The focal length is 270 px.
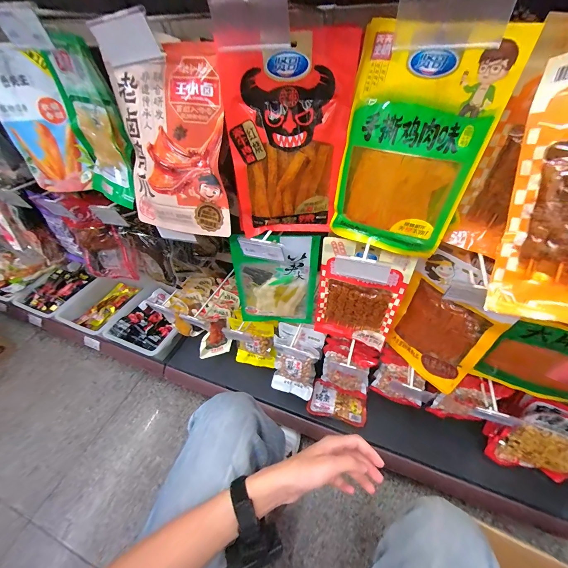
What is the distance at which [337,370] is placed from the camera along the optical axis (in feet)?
2.42

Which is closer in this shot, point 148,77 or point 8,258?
point 148,77

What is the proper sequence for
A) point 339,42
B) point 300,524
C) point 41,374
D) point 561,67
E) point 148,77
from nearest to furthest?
point 561,67 < point 339,42 < point 148,77 < point 300,524 < point 41,374

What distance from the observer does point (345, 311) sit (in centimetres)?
59.5

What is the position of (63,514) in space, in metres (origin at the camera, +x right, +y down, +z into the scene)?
(-0.645, 0.676, 0.792)

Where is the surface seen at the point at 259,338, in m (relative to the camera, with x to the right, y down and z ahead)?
(-0.072, 0.162, 0.799)

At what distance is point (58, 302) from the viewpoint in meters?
1.20

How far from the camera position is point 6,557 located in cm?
74.0

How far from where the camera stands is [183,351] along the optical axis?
101.7 cm

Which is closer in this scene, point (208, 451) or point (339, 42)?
point (339, 42)

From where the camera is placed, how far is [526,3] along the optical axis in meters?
0.30

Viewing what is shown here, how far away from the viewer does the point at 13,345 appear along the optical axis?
4.271 feet

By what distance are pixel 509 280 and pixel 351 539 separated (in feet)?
2.67

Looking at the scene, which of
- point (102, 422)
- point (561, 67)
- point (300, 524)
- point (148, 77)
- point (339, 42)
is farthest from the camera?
point (102, 422)

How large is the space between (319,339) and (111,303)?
95.5 cm

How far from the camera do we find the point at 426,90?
1.030 ft

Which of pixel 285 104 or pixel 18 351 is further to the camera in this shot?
pixel 18 351

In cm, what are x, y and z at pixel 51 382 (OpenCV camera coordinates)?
(-103.7, 43.8, 120.4)

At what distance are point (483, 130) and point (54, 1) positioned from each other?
539 mm

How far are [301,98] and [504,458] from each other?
36.47 inches

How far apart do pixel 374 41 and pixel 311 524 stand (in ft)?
3.41

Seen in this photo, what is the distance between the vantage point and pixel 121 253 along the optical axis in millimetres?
759

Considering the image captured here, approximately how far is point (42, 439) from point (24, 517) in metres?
0.24
